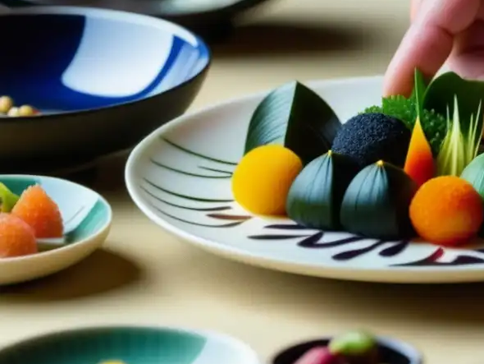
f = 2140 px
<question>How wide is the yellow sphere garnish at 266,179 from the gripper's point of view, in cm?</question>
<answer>3.2 cm</answer>
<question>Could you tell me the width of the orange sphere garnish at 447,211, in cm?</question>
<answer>3.0 cm</answer>
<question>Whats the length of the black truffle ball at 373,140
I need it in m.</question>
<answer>0.033 m</answer>
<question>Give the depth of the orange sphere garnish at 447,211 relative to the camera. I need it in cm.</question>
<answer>87.2 cm</answer>
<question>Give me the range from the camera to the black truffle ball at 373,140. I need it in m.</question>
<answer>0.931 m</answer>
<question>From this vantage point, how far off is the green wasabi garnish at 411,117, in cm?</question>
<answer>96.9 cm</answer>
